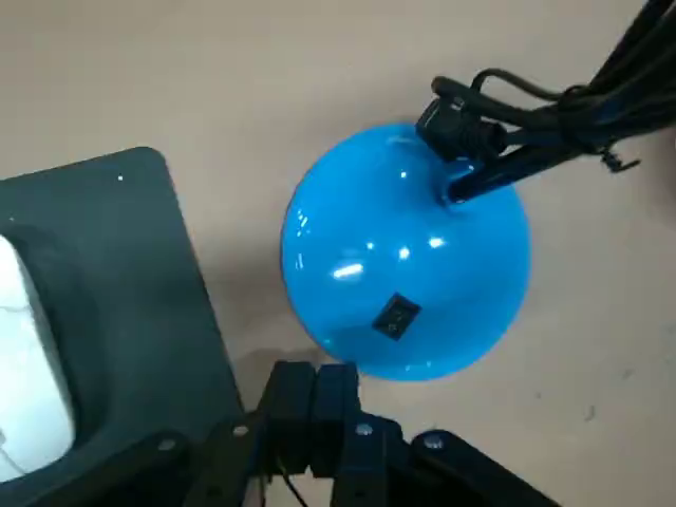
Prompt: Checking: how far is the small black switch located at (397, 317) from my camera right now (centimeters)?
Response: 19 centimeters

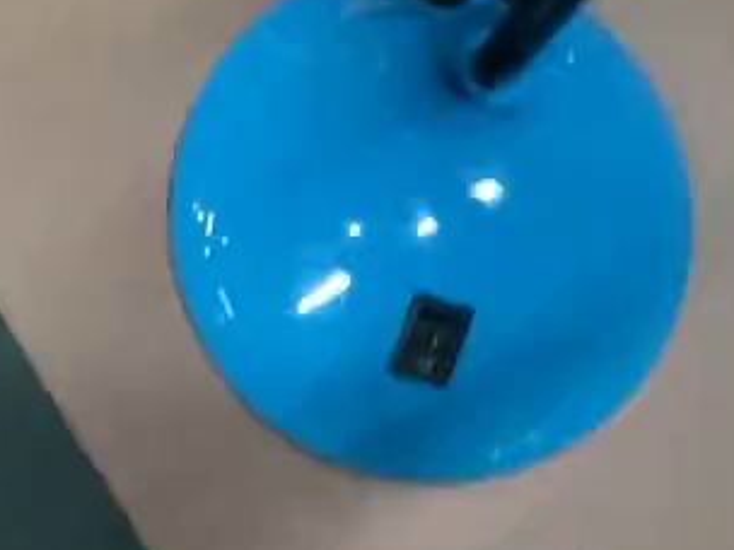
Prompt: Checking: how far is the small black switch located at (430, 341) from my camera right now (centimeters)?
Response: 22 centimeters

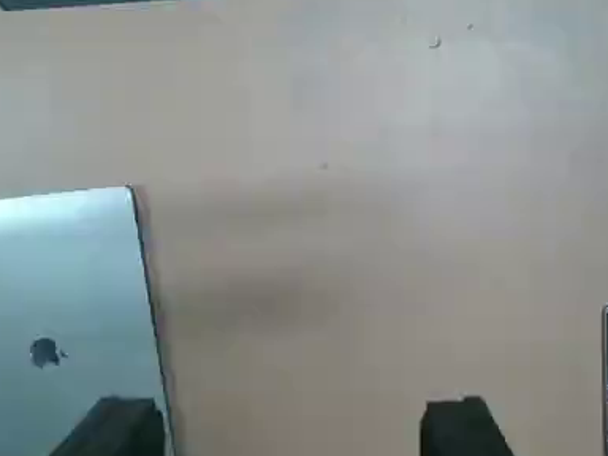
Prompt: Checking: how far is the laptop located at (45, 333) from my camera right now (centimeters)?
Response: 61 centimeters

